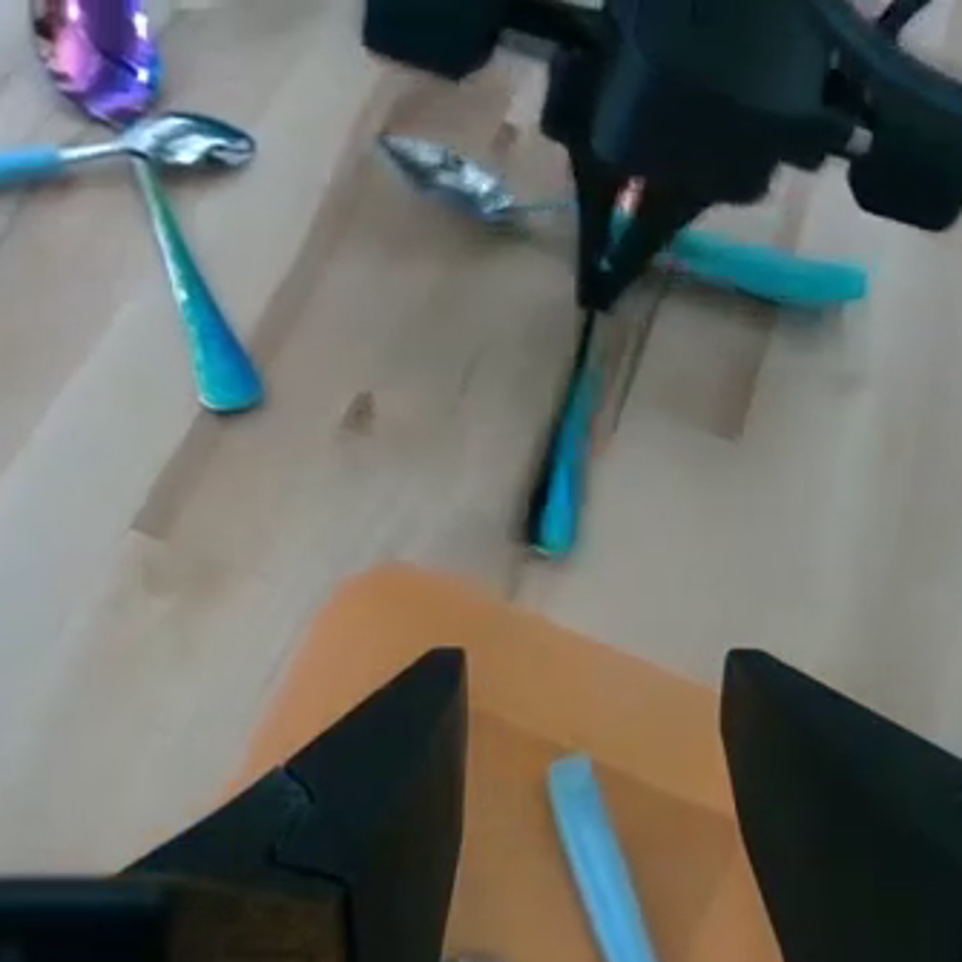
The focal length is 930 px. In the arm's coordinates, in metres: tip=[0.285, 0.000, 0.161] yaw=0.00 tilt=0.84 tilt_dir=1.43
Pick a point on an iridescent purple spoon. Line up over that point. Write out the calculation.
Iridescent purple spoon: at (93, 41)
Spot straight below the gripper: (458, 875)
Error right in the picture ≈ -0.148 m
Error up in the picture ≈ 0.290 m
Picture right, in the arm's axes = (cos(yaw), sin(yaw)) = (cos(0.00), sin(0.00)) = (1.000, 0.000)
Picture up, in the arm's axes = (-sin(yaw), cos(yaw)) = (0.000, 1.000)
Move = error right * picture right + error up * picture up = -0.148 * (1.000, 0.000) + 0.290 * (0.000, 1.000) = (-0.148, 0.290) m
Target = tip + move = (0.285, 0.000) + (-0.148, 0.290) = (0.137, 0.290) m
Distance to move = sqrt((-0.148)^2 + 0.290^2) = 0.326 m
Lined up before moving (within 0.02 m)? 0.326 >= 0.02, so no
